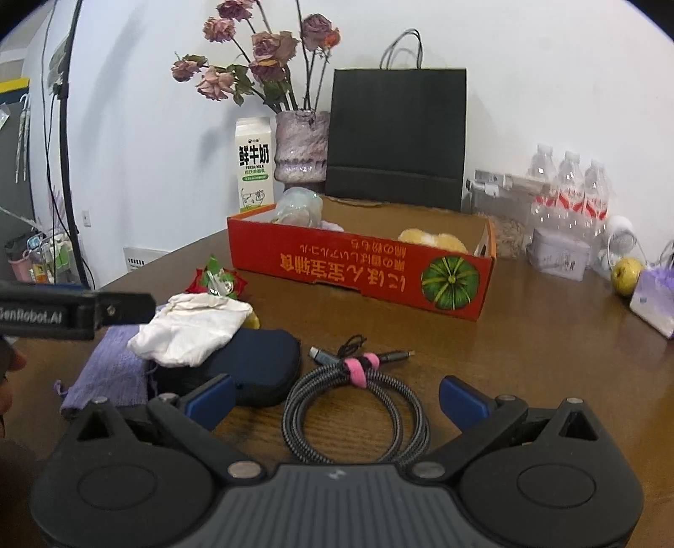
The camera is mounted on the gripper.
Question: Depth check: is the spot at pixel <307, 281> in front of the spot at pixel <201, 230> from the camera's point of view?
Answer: yes

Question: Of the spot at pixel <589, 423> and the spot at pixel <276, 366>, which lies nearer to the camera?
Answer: the spot at pixel <589, 423>

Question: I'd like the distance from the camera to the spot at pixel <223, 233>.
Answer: 59.1 centimeters

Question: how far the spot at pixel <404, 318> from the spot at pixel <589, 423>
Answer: 24.4 centimeters

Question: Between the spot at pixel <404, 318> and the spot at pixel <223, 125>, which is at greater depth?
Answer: the spot at pixel <223, 125>

